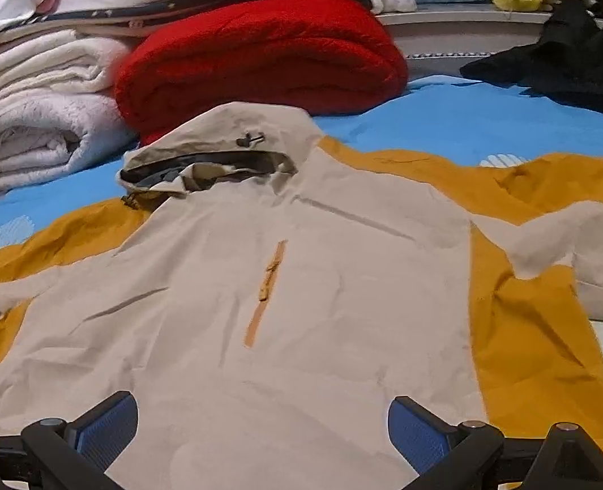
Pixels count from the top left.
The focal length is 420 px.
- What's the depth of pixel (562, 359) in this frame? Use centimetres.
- 21.1 cm.
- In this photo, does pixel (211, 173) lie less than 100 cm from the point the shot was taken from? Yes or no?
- Yes.
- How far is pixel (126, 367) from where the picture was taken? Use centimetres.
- 29.1 cm.
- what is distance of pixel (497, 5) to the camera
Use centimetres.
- 101.5 cm.
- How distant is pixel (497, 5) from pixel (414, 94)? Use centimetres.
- 61.9 cm.
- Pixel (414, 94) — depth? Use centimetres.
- 76.3 cm.
